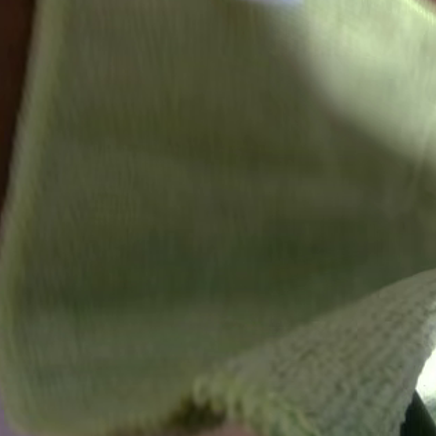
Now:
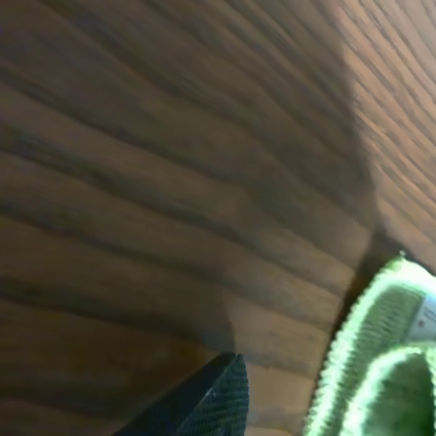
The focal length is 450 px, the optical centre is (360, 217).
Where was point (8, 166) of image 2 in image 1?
out of view
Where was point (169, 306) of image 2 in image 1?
out of view
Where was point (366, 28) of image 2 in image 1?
out of view
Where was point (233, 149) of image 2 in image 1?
out of view
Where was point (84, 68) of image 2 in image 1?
out of view
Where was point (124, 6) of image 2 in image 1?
out of view
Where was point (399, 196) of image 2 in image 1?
out of view
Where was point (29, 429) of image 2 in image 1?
out of view
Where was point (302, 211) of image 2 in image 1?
out of view
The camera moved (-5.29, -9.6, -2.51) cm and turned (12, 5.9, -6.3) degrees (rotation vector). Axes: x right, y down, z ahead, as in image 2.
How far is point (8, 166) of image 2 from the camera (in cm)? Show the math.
In image 1: out of view, so can't triangulate
Estimated depth ≈ 6.5 cm
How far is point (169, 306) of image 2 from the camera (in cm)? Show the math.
In image 1: out of view, so can't triangulate
Estimated depth ≈ 8.9 cm
